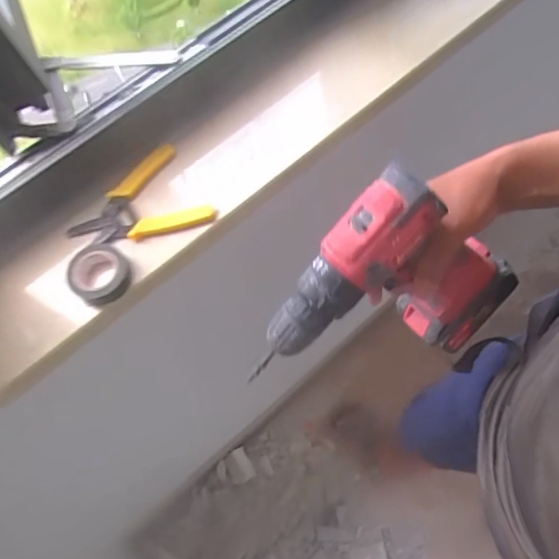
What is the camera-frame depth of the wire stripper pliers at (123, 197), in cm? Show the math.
Edge pixels: (67, 231), (174, 157)
True span parallel to the image plane ≈ 14.4 cm
Span in the image = √((174 − 67)² + (231 − 157)²) = 130 px
Focal length ≈ 490 px
Distance from the camera = focal length × true span / span in the image = 490 × 14.4 / 130 = 54.3 cm
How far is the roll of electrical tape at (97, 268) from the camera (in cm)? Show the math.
Edge pixels: (75, 253), (122, 295)
True span parallel to the image plane ≈ 6.4 cm
Span in the image = √((122 − 75)² + (295 − 253)²) = 63 px
Distance from the camera = focal length × true span / span in the image = 490 × 6.4 / 63 = 49.8 cm
